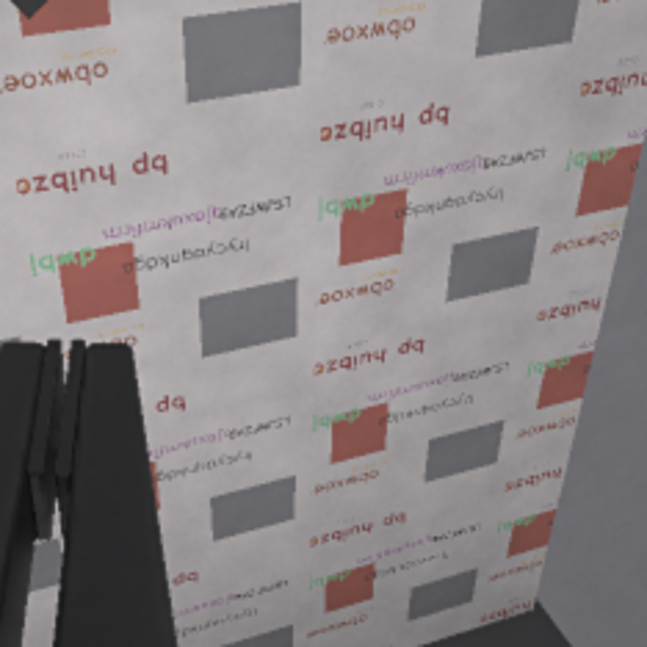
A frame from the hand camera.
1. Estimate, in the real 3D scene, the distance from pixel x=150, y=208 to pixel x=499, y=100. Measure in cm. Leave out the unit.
26.0
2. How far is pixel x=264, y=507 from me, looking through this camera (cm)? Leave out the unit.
72.1
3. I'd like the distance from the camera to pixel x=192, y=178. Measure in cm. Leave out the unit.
50.3
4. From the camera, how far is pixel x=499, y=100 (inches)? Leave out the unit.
22.5
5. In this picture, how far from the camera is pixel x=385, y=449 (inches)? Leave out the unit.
29.2
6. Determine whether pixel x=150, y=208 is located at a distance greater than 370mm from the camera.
yep
